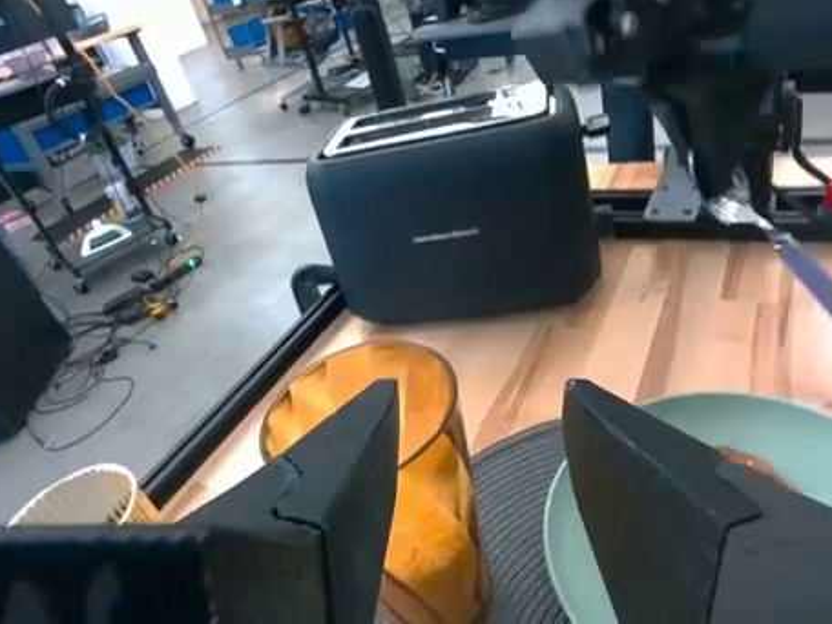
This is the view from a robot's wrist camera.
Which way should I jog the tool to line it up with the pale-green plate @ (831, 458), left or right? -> Right.
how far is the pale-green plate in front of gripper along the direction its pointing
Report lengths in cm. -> 18.5 cm.
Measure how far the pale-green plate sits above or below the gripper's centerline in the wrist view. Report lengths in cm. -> Down 14.1 cm.
